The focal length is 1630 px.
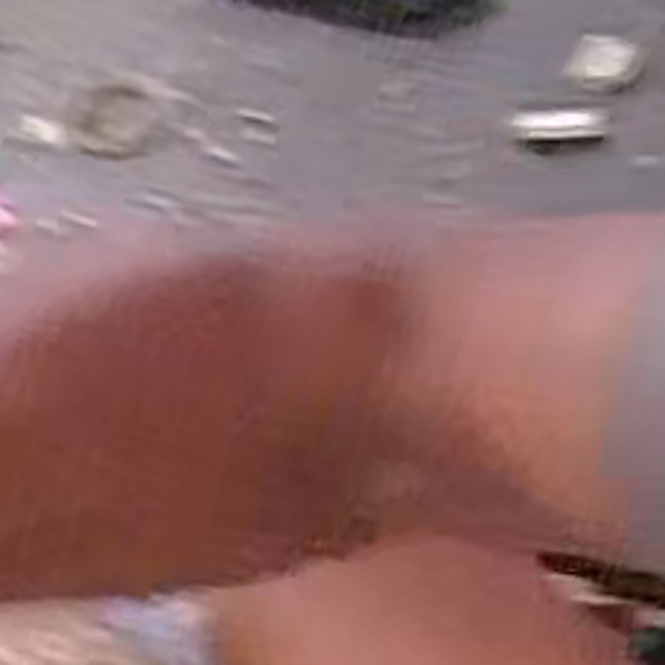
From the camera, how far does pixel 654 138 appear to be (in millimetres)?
1282

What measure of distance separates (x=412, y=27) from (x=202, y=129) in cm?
26.3

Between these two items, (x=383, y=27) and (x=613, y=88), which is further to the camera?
(x=383, y=27)

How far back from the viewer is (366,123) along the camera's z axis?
128.3 cm

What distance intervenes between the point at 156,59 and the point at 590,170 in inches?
14.94

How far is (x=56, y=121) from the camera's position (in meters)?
1.356

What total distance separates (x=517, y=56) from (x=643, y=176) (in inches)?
9.39

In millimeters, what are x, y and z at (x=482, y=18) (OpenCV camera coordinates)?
(134, -280, 1463)

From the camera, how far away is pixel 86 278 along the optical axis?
1247mm

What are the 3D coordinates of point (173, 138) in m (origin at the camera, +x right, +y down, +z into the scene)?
(-0.127, -0.155, 1.294)

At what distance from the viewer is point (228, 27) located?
55.26 inches

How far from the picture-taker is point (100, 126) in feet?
4.462

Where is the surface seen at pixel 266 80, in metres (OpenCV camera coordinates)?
(-0.058, -0.222, 1.426)

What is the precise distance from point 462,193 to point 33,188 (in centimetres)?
33.9

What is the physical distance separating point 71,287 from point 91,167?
11.8cm

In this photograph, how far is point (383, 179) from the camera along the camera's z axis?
4.196ft

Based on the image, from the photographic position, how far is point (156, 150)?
50.83 inches

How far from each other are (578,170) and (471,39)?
0.231 m

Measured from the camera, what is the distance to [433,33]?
57.52 inches
